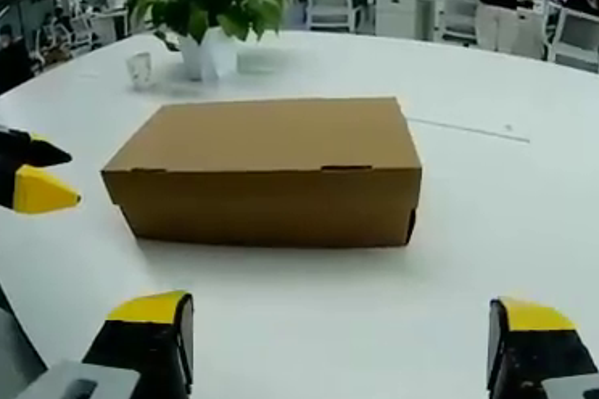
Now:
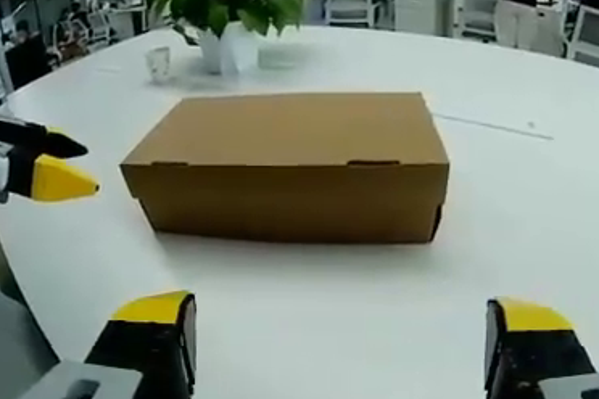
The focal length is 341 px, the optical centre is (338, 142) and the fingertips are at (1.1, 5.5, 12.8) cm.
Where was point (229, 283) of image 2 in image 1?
[212, 289]
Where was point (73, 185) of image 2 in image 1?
[54, 196]
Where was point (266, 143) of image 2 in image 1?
[243, 149]
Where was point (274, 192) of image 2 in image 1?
[251, 197]
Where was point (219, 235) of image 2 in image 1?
[200, 241]
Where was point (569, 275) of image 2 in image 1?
[548, 276]
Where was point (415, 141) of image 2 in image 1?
[389, 146]
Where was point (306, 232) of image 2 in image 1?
[284, 237]
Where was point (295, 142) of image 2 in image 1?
[271, 148]
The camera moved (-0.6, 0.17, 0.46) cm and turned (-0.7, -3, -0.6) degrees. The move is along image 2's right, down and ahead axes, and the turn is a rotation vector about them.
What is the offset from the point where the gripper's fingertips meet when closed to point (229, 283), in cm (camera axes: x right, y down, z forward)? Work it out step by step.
Match in image 1: (212, 289)
Lens distortion: too large to triangulate
Estimated depth ≈ 26.7 cm
Right of the camera ≈ -9.5 cm
Down from the camera ≈ 12.3 cm
Offset = (right, down, depth) − fingertips = (-9.5, 12.3, 26.7) − (1.1, 5.5, 12.8) = (-10.6, 6.8, 13.9) cm
If I closed now, would that point be between the fingertips? no
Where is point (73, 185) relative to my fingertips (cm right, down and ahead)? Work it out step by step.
Match in image 1: (54, 196)
Lens distortion: too large to triangulate
Estimated depth ≈ 16.9 cm
Right of the camera ≈ -17.0 cm
Down from the camera ≈ 2.8 cm
Offset = (right, down, depth) − fingertips = (-17.0, 2.8, 16.9) − (1.1, 5.5, 12.8) = (-18.1, -2.7, 4.1) cm
If I closed now, would that point be between the fingertips? no
